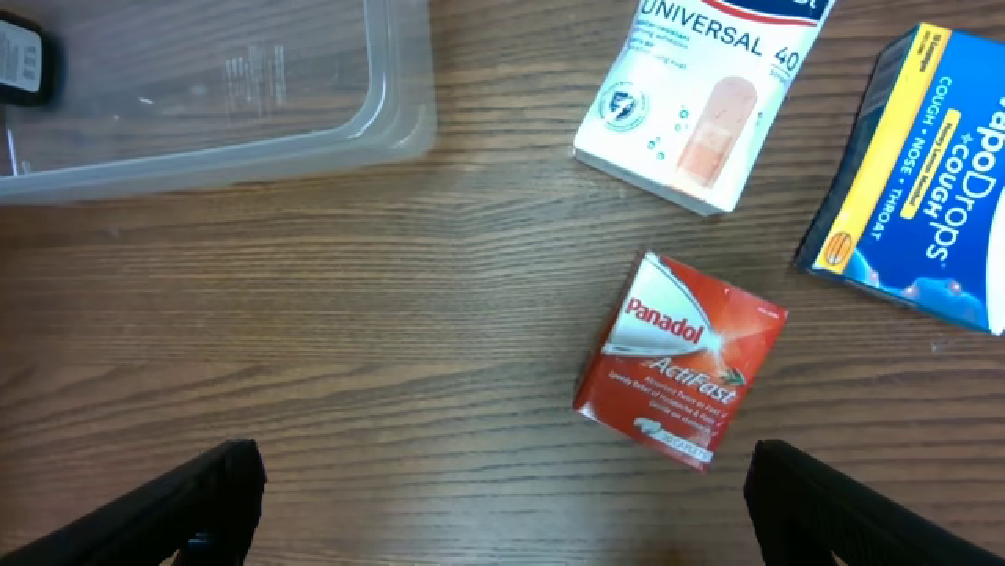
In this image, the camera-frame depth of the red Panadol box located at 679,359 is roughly 23.9 centimeters.
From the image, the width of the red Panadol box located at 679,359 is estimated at 7.0 centimeters.
